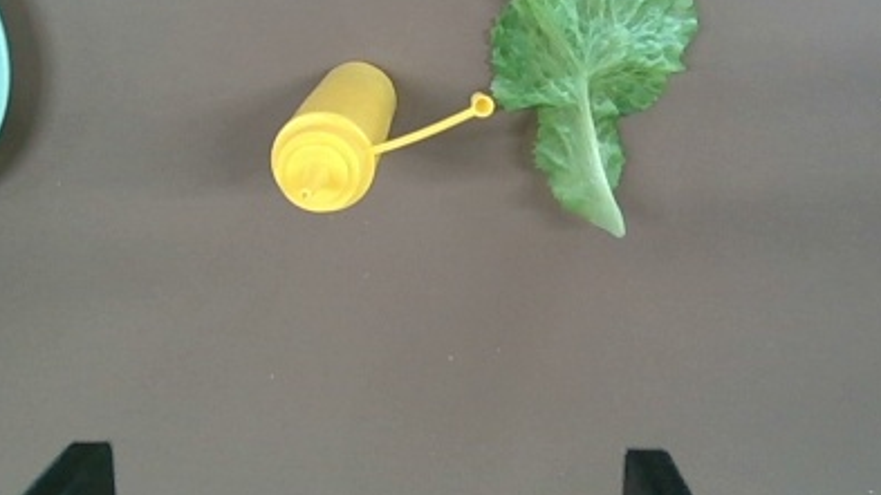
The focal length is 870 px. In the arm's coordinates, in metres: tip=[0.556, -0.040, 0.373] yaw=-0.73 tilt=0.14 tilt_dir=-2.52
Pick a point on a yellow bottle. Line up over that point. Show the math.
Yellow bottle: at (330, 144)
Where the gripper would land: (427, 98)
Offset right in the image ~ -0.038 m
Offset up in the image ~ 0.009 m, after correcting for the viewing angle (in raw pixels, the point is below the landing spot)
Image right, in the arm's axes = (cos(yaw), sin(yaw)) = (cos(-0.73), sin(-0.73)) = (0.745, -0.667)
Image up, in the arm's axes = (-sin(yaw), cos(yaw)) = (0.667, 0.745)
Move = offset right * image right + offset up * image up = -0.038 * (0.745, -0.667) + 0.009 * (0.667, 0.745) = (-0.022, 0.032) m
Goal = tip + move = (0.556, -0.040) + (-0.022, 0.032) = (0.534, -0.008) m
Distance to move = sqrt((-0.022)**2 + 0.032**2) = 0.039 m
Lined up before the move (within 0.02 m)? 0.039 >= 0.02, so no
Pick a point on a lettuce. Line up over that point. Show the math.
Lettuce: at (595, 27)
Where the gripper would land: (427, 98)
Offset right in the image ~ 0.096 m
Offset up in the image ~ 0.044 m
Image right, in the arm's axes = (cos(yaw), sin(yaw)) = (cos(-0.73), sin(-0.73)) = (0.745, -0.667)
Image up, in the arm's axes = (-sin(yaw), cos(yaw)) = (0.667, 0.745)
Move = offset right * image right + offset up * image up = 0.096 * (0.745, -0.667) + 0.044 * (0.667, 0.745) = (0.101, -0.031) m
Goal = tip + move = (0.556, -0.040) + (0.101, -0.031) = (0.657, -0.071) m
Distance to move = sqrt(0.101**2 + (-0.031)**2) = 0.106 m
Lined up before the move (within 0.02 m)? 0.106 >= 0.02, so no
